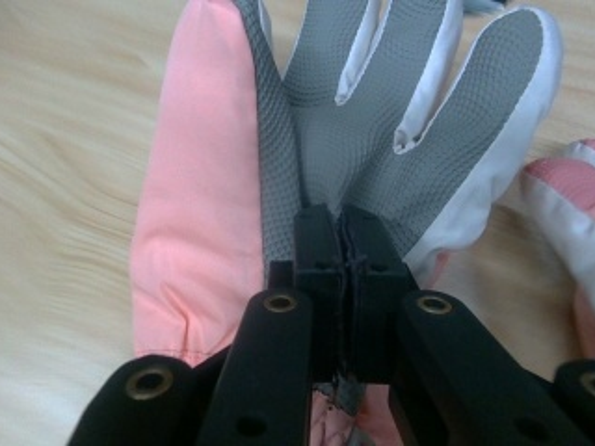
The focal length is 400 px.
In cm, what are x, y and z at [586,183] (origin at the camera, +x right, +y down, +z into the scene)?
(8.5, -1.2, 11.9)

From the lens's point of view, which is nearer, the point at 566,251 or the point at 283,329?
the point at 283,329

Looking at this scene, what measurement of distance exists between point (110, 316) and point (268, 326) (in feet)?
0.403

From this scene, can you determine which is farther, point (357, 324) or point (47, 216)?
point (47, 216)

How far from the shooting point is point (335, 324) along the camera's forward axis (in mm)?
83

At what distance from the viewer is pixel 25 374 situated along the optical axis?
160 mm

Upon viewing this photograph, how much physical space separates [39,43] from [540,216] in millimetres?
266

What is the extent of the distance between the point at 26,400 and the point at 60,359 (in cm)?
1.9

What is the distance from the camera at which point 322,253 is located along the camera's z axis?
0.288 ft

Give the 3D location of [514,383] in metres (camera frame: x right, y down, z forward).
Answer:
(0.029, 0.022, 0.054)

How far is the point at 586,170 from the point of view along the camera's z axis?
4.91 inches

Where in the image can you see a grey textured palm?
(337, 131)

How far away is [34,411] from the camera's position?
0.508 ft

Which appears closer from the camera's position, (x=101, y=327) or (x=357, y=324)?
(x=357, y=324)

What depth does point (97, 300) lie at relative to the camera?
0.552 feet

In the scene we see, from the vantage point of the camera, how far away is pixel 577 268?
116mm

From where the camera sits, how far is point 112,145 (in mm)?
196

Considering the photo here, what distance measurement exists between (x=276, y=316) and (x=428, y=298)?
0.093 feet
